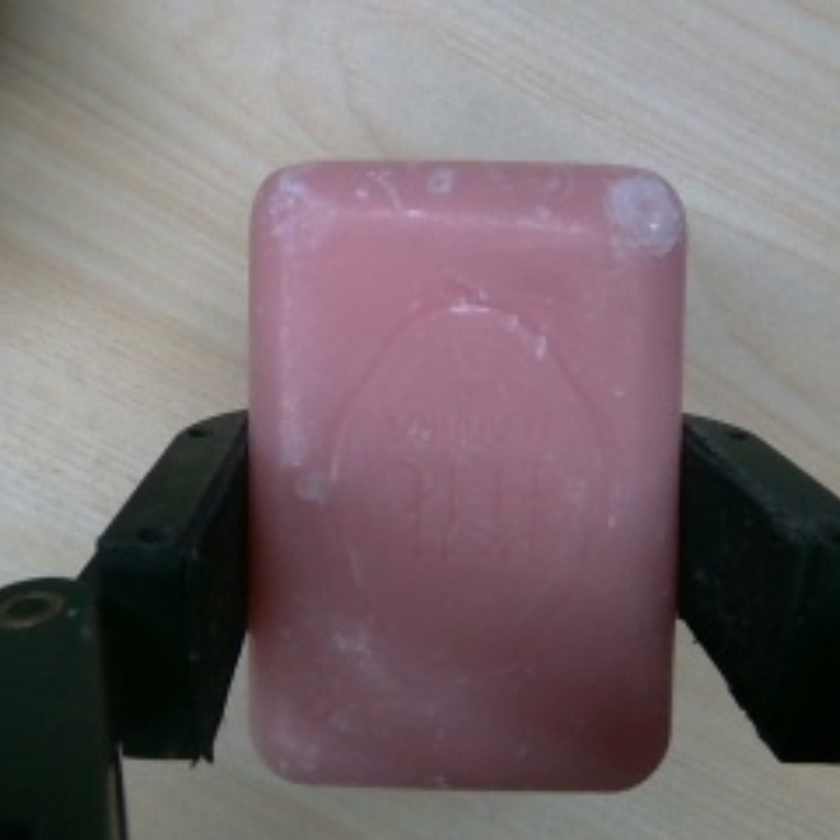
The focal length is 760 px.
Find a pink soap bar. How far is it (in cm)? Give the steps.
Location: (470, 285)
Edge pixels: (458, 784), (470, 165)
Span in pixels = √((470 − 458)² + (784 − 165)²) = 619 px
True span ≈ 7.1 cm
Depth = focal length × true span / span in pixels = 760 × 7.1 / 619 = 8.7 cm
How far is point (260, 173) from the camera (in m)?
0.16
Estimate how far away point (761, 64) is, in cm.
15.9
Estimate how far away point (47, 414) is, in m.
0.16
